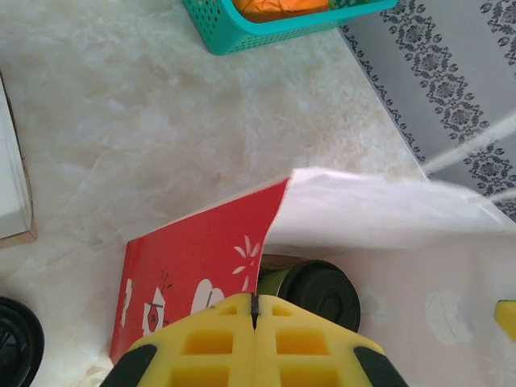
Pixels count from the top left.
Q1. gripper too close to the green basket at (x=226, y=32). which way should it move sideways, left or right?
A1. right

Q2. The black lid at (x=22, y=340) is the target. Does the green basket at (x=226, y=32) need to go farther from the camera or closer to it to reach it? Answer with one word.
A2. closer

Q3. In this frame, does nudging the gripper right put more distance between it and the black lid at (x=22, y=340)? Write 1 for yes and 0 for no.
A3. 1

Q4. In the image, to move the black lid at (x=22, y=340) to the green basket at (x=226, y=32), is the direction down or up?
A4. up

